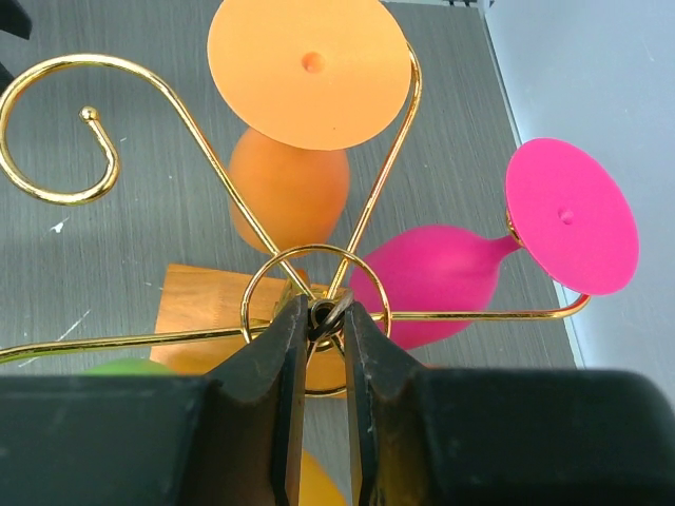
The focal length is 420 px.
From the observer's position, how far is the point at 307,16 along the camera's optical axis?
0.527 ft

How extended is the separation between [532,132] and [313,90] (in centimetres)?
56.0

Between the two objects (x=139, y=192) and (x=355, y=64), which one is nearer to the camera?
(x=355, y=64)

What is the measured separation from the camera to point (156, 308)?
444 mm

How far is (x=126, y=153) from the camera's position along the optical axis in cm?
47.6

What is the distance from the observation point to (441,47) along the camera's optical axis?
2.048ft

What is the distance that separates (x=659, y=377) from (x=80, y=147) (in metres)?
0.713

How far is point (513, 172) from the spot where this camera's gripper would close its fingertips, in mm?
96

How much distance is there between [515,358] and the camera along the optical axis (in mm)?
530

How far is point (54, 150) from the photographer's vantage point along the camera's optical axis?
458 mm

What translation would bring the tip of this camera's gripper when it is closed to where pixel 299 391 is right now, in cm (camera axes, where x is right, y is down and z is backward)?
(-0.5, 1.3, 5.3)

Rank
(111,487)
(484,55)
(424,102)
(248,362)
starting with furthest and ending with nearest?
1. (484,55)
2. (424,102)
3. (248,362)
4. (111,487)

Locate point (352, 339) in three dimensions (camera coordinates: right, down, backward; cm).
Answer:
(0.5, 2.1, -10.4)

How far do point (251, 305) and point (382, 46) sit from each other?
334 millimetres

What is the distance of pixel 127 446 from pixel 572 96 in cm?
65.0

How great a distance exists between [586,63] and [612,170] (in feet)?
0.461

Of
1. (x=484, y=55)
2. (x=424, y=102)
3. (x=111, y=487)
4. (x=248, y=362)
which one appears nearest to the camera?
(x=111, y=487)

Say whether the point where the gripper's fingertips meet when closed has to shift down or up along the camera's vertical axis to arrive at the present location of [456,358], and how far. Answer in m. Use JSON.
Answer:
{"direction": "down", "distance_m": 0.107}

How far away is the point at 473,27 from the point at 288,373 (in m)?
0.726

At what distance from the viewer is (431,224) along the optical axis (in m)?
0.547

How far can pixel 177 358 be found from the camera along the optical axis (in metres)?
0.418

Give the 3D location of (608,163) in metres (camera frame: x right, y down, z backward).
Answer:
(0.340, -0.115, -0.504)

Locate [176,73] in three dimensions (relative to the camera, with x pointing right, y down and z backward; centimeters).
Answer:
(-19.4, -23.1, -51.4)

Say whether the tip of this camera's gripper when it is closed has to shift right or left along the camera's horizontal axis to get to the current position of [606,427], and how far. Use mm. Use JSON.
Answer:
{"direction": "right", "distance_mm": 23}

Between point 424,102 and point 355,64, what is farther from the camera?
point 424,102

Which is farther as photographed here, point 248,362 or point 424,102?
point 424,102

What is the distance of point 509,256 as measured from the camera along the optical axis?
0.566 m
